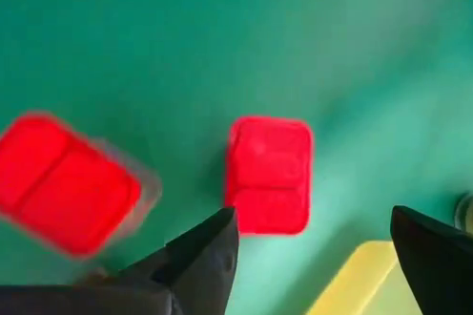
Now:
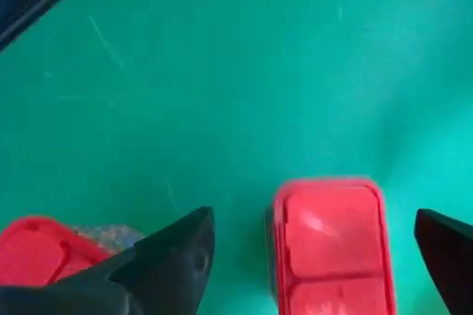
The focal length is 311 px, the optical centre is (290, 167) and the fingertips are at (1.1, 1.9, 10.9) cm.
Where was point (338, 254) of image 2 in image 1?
[274, 172]
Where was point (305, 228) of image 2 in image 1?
[251, 151]
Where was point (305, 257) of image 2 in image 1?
[249, 171]
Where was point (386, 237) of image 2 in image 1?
[311, 165]
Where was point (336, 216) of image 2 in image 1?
[275, 144]
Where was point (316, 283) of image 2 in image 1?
[254, 190]
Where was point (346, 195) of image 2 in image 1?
[285, 130]
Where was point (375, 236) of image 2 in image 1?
[303, 163]
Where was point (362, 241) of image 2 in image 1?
[293, 165]
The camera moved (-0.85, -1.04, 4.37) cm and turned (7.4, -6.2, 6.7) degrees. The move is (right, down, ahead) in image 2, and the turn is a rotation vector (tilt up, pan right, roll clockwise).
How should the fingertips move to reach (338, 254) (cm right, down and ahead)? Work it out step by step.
Same point in image 1: (274, 172)
Lens distortion: small
Corrected for the turn = (274, 172) rotated by (-7.4, 6.2, -6.7) degrees = (311, 212)
Shift in y = 212 − 254 = -42 px
Pixels from centre = 212 − 167 = 45 px
Depth = (focal length × move down − pixels from centre × move ahead) / shift = (311 × (-1.04) − 45 × 4.37) / (-42) = (-323.44 − 196.65) / (-42) = -520.09 / (-42) = 12.4 cm
Right of the camera = (x − centre x) × depth / focal length = (338 − 290) × 12.4 / 311 = 1.9 cm
Down from the camera = (y − centre y) × depth / focal length = (254 − 167) × 12.4 / 311 = 3.5 cm
Offset = (right, down, depth) − fingertips = (1.9, 3.5, 12.4) − (1.1, 1.9, 10.9) = (0.8, 1.6, 1.5) cm
Is that point where the fingertips would close? no
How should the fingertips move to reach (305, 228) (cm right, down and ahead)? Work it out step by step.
Same point in image 1: (251, 151)
Lens distortion: small
Corrected for the turn = (251, 151) rotated by (-7.4, 6.2, -6.7) degrees = (286, 194)
Shift in y = 194 − 228 = -34 px
Pixels from centre = 194 − 167 = 27 px
Depth = (focal length × move down − pixels from centre × move ahead) / shift = (311 × (-1.04) − 27 × 4.37) / (-34) = (-323.44 − 117.99) / (-34) = -441.43 / (-34) = 13.0 cm
Right of the camera = (x − centre x) × depth / focal length = (305 − 290) × 13.0 / 311 = 0.6 cm
Down from the camera = (y − centre y) × depth / focal length = (228 − 167) × 13.0 / 311 = 2.5 cm
Offset = (right, down, depth) − fingertips = (0.6, 2.5, 13.0) − (1.1, 1.9, 10.9) = (-0.5, 0.6, 2.1) cm
Is that point where the fingertips would close? no
